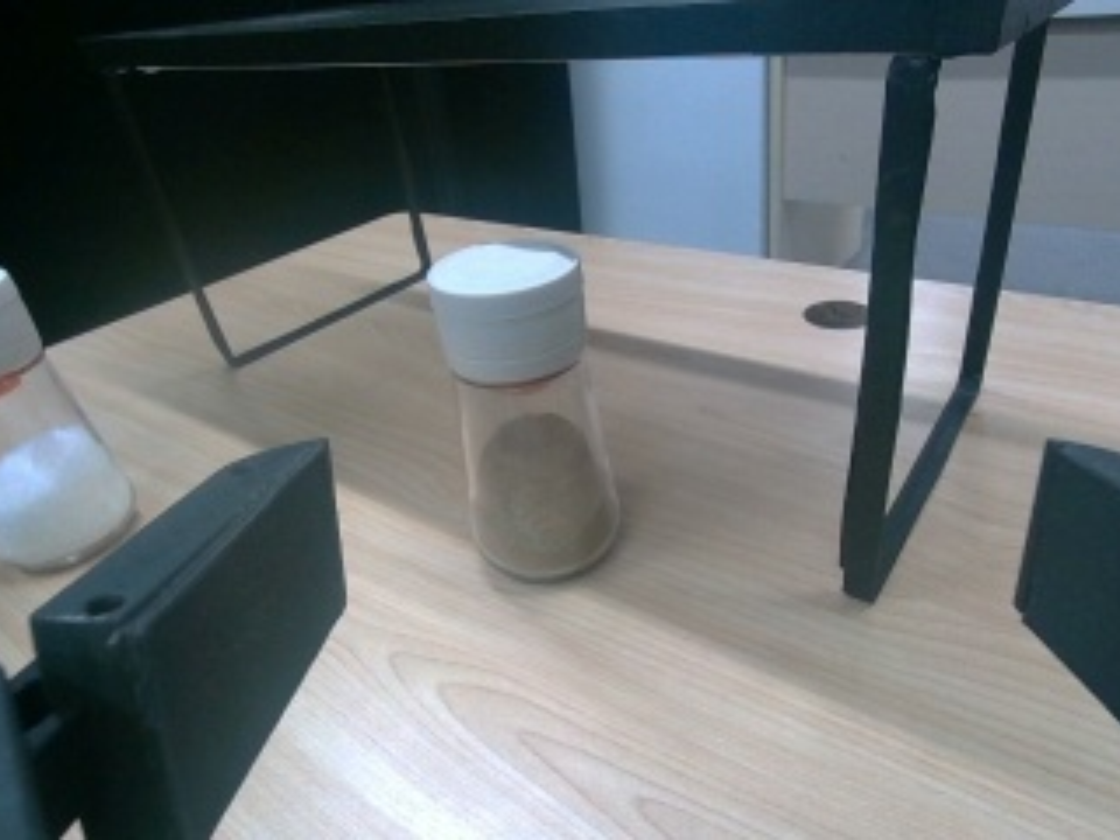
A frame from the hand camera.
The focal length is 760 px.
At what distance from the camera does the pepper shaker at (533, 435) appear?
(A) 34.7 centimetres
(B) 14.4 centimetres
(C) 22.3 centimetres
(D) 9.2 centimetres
(A) 34.7 centimetres
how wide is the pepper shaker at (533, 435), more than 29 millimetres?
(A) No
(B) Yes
(B) Yes
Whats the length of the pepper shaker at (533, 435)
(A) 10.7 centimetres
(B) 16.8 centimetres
(B) 16.8 centimetres
